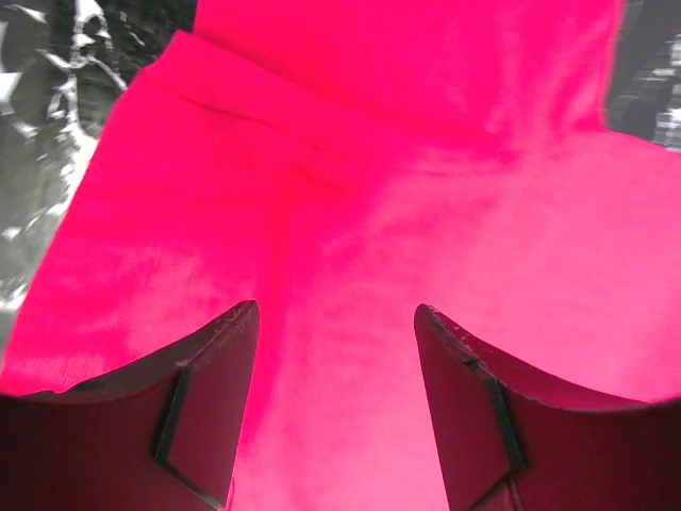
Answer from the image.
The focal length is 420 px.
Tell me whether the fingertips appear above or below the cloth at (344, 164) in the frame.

The fingertips appear below the cloth at (344, 164) in the frame.

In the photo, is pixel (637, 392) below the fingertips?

Yes.

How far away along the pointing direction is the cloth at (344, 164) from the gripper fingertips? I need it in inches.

Counting only the direction the gripper points, the cloth at (344, 164) is ahead of the jaw tips by 2.6 in.

